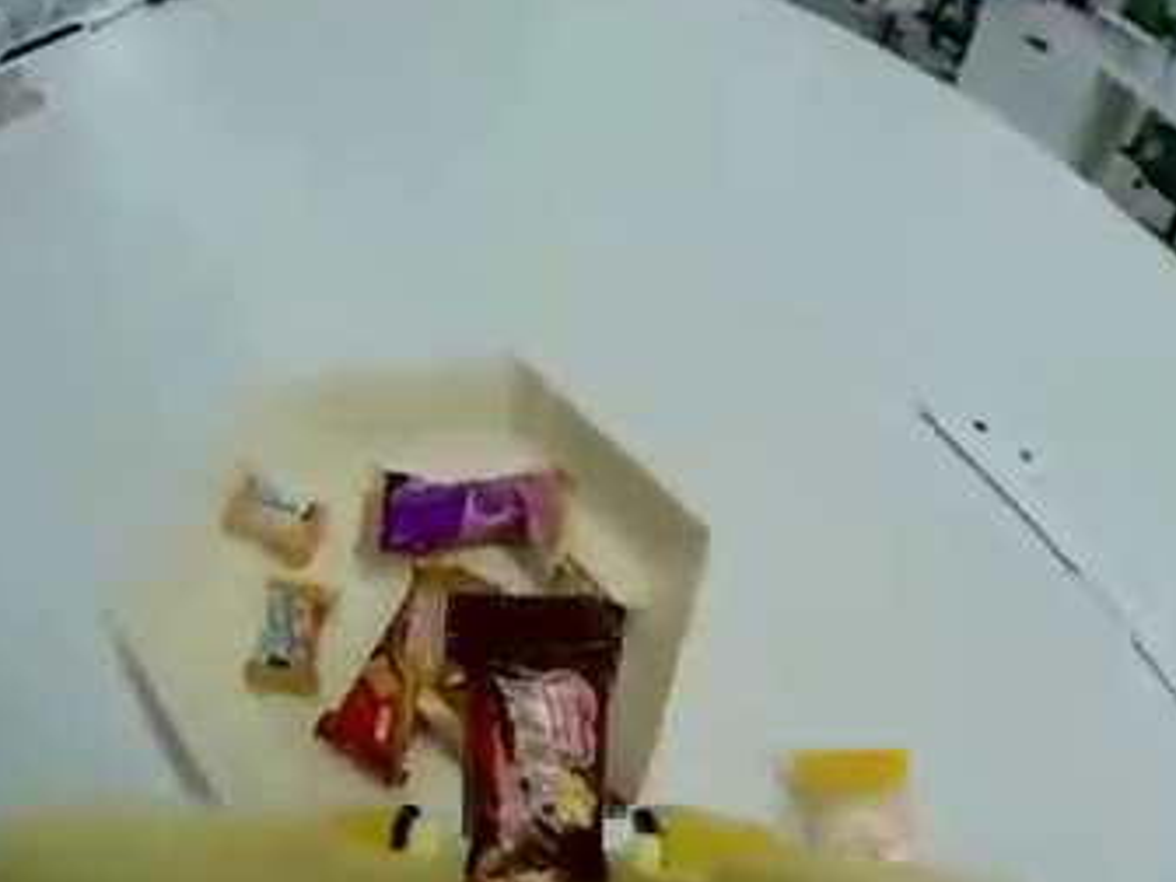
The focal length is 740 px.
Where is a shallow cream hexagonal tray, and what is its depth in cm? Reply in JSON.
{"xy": [320, 435], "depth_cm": 30.6}
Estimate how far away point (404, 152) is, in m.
0.48
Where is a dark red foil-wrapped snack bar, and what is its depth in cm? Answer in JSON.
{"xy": [537, 659], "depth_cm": 14.7}
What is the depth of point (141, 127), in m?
0.50
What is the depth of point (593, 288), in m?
0.40
